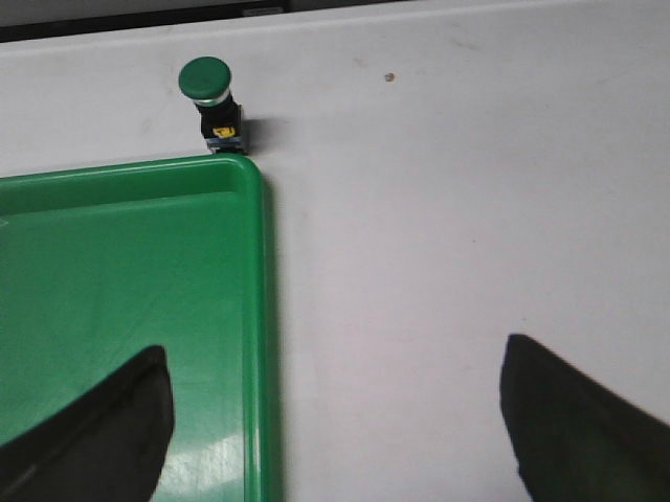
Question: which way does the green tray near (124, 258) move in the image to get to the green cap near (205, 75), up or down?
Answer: up

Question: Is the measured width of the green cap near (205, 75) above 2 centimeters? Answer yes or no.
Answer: Yes

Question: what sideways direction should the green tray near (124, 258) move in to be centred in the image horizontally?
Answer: right

